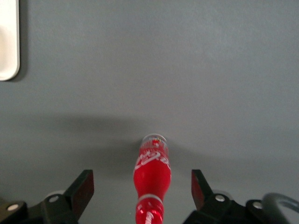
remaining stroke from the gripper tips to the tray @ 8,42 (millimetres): 169
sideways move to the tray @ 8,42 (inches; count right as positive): -9.3
